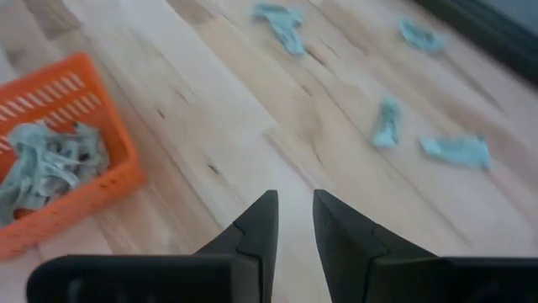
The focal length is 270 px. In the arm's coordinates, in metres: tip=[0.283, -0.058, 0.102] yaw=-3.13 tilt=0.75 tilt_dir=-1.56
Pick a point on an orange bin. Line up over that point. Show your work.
Orange bin: pixel (59, 96)
Spot straight below the gripper: (282, 232)
Gap right in the picture ≈ -0.188 m
Gap up in the picture ≈ 0.107 m
Picture right, in the arm's axes = (cos(yaw), sin(yaw)) = (cos(-3.13), sin(-3.13)) = (-1.000, -0.012)
Picture up, in the arm's axes = (-sin(yaw), cos(yaw)) = (0.012, -1.000)
Move = gap right * picture right + gap up * picture up = -0.188 * (-1.000, -0.012) + 0.107 * (0.012, -1.000) = (0.189, -0.105) m
New position = tip + move = (0.283, -0.058) + (0.189, -0.105) = (0.472, -0.163) m
Length of the move = sqrt(0.189^2 + (-0.105)^2) = 0.216 m
Lined up already (within 0.02 m)? 0.216 >= 0.02, so no
